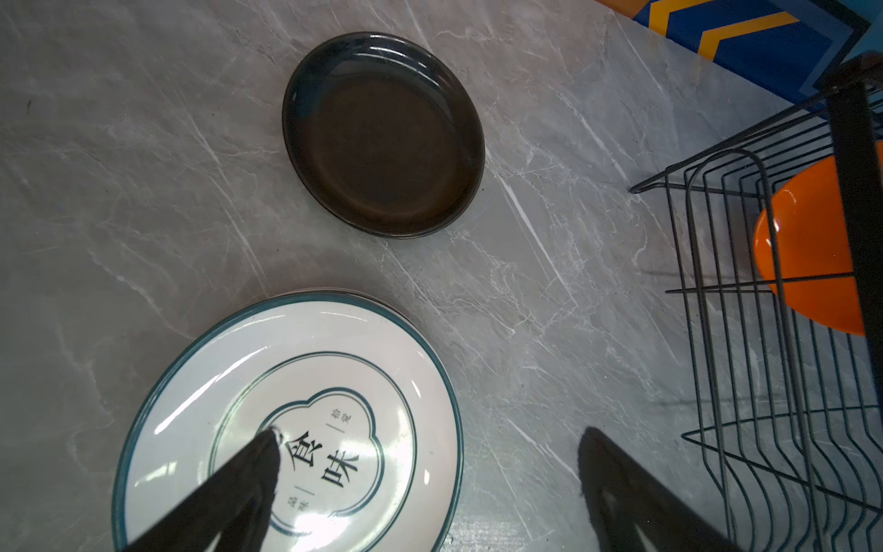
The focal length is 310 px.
Say whether the orange plate at pixel [795, 200] is less than 0.99 m from the pincer tips. Format: JSON
Answer: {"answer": true}
sideways + vertical offset from gripper axis to the black plate at pixel [381, 125]
Report lengths in meters. Format: JSON Positive means right and down.
Answer: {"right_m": -0.036, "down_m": -0.074}
Tell the distance of the fingers tips to the cream plate at pixel [317, 365]. Report lengths in meters. Format: JSON
Answer: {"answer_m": 0.120}
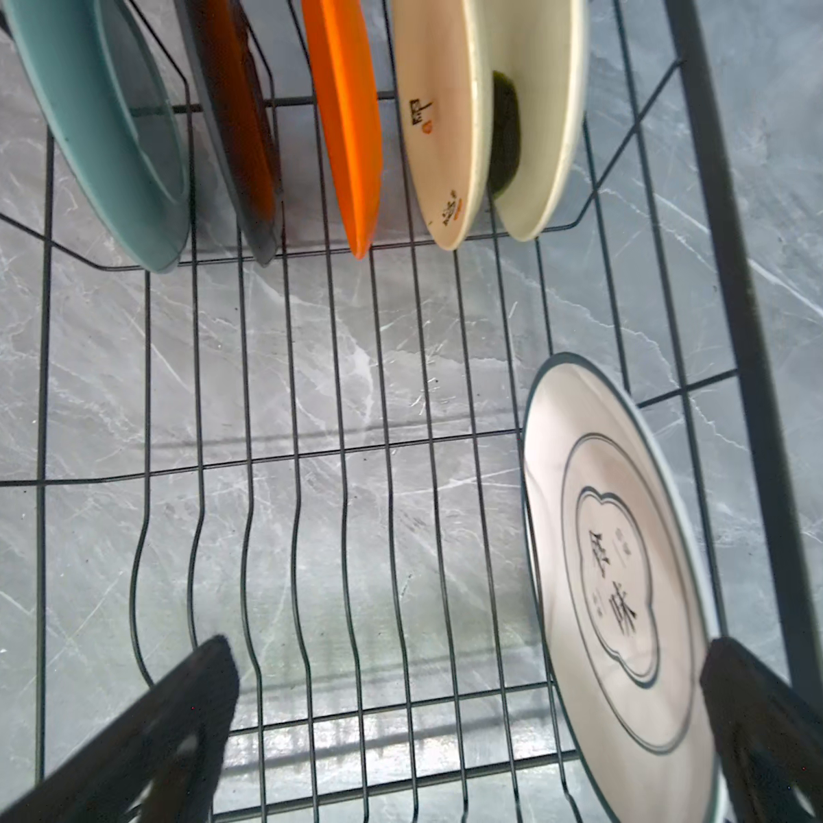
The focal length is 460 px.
Say whether the dish rack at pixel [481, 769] is less than 0.1 m from the pincer tips. Format: JSON
Answer: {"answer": false}
sideways + vertical offset from gripper axis to the orange plate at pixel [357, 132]
Report lengths in meters. Format: JSON Use signs: + is right and down.
Answer: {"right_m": -0.047, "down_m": -0.094}
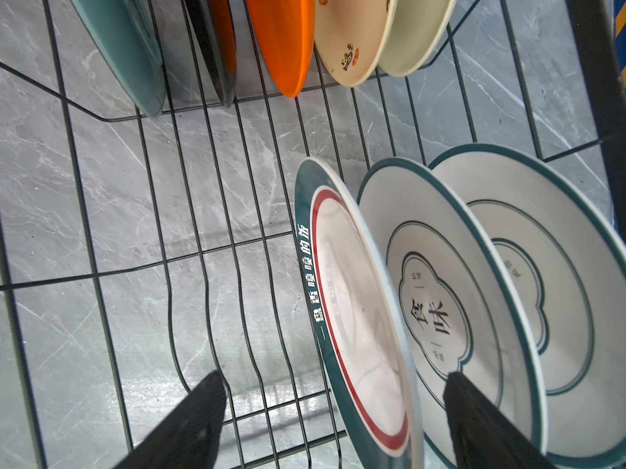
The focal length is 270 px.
Say whether the dish rack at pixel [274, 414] is less than 0.3 m from the pincer tips. Format: JSON
Answer: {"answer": true}
sideways + vertical offset from gripper axis to the orange plate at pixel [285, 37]
Report lengths in meters. Format: JSON Positive means right and down.
Answer: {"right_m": -0.034, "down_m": -0.116}
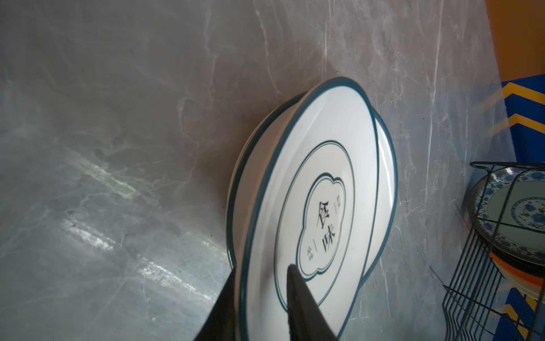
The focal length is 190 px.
Say whether the white teal-rimmed plate at pixel [322, 161] is less than 0.17 m from the pincer tips. Format: JSON
Answer: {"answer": true}
